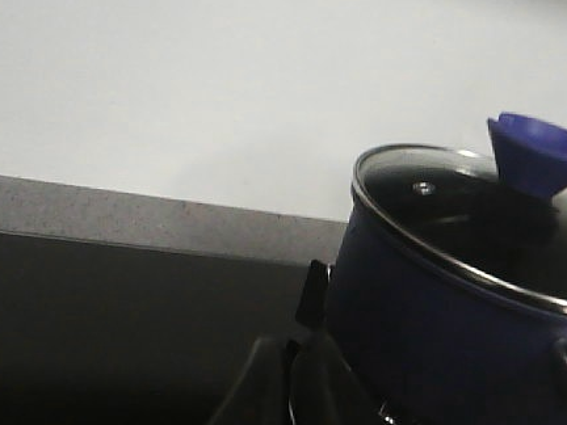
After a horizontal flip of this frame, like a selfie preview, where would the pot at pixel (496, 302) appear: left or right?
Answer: Left.
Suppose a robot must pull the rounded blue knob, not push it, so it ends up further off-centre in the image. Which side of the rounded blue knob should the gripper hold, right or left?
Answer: Right.
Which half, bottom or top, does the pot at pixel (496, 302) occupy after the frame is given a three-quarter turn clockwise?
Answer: Top.
